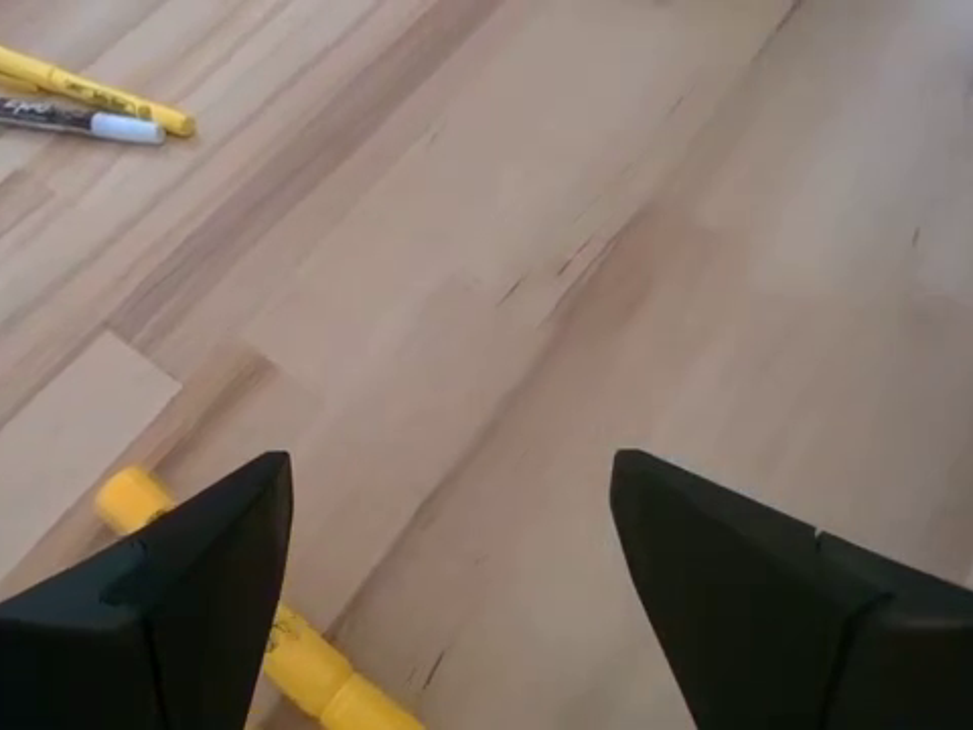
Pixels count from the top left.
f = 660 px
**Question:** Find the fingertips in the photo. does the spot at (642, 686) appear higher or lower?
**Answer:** lower

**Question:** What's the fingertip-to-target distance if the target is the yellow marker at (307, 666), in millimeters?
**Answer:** 97

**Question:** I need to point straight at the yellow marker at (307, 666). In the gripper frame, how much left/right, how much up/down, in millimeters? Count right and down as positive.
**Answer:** -35, 80

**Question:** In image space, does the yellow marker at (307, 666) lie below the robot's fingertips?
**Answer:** yes

